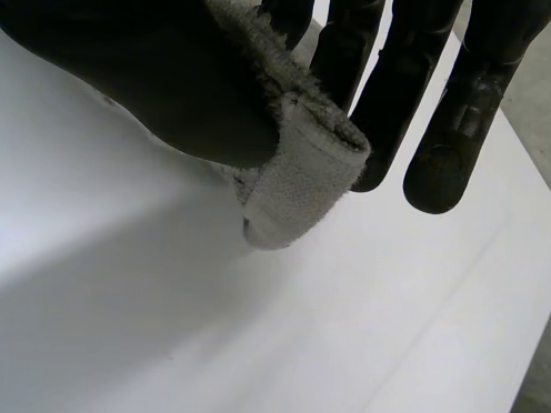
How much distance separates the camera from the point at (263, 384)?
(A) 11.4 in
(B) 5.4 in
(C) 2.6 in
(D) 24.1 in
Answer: (A)
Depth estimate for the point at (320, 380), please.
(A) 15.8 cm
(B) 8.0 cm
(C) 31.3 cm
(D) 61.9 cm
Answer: (C)
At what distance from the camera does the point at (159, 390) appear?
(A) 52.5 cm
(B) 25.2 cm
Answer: (B)
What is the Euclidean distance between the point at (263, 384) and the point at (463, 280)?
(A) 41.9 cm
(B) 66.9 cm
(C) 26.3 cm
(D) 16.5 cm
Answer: (C)
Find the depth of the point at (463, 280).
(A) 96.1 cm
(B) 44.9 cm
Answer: (B)
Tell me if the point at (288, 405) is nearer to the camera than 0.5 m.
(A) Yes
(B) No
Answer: (A)
